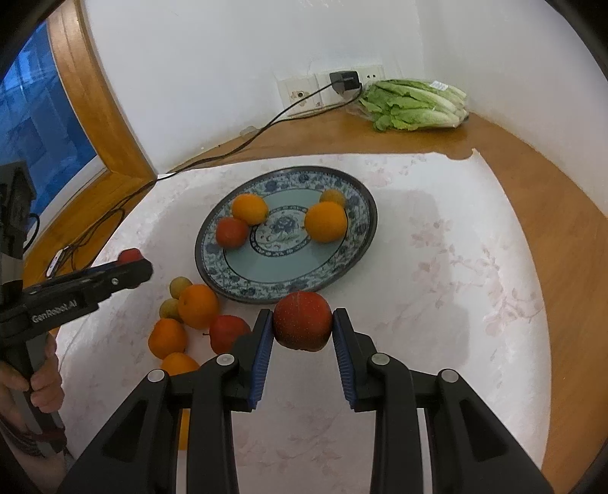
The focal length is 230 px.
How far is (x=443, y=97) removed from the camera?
28.9cm

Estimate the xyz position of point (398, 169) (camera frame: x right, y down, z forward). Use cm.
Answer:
(11.4, -10.4, 25.4)

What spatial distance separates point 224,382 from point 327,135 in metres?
0.396

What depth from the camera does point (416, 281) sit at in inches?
6.38

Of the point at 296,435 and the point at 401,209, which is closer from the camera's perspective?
the point at 296,435

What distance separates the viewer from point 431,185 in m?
0.225

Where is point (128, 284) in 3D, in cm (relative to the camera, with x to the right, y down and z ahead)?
(-13.3, 2.2, 13.9)

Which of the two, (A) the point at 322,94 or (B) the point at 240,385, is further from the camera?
(A) the point at 322,94

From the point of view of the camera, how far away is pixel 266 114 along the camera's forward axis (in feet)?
1.472

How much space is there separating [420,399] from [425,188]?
22.2 centimetres

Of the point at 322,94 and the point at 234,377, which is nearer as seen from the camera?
the point at 234,377

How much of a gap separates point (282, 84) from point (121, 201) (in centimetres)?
45.4

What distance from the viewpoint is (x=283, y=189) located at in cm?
26.3

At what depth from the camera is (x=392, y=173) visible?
0.824ft

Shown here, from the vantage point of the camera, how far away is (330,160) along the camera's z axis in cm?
29.8

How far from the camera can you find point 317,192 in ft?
0.815

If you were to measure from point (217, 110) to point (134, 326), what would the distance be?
442mm

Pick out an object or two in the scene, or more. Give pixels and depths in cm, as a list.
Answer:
- red apple (228, 332): 14.3 cm
- red fruit (231, 232): 20.4 cm
- blue patterned plate (361, 212): 20.6 cm
- pale floral cloth (456, 266): 15.9 cm
- charger (344, 82): 37.3 cm
